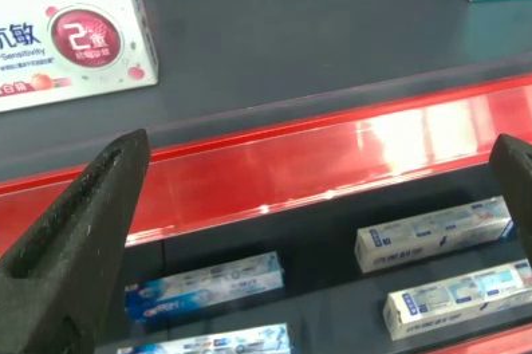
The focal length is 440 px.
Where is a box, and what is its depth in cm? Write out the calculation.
Position in the image: (397, 242)
Endpoints: (427, 213), (437, 253)
Size in the image = √((437 − 427)² + (253 − 213)²) = 41 px
Actual size ≈ 6.0 cm
Depth = focal length × actual size ÷ size in the image = 440 × 6.0 ÷ 41 = 64.4 cm
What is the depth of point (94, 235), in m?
0.09
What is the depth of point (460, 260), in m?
0.62
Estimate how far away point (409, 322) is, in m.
0.52
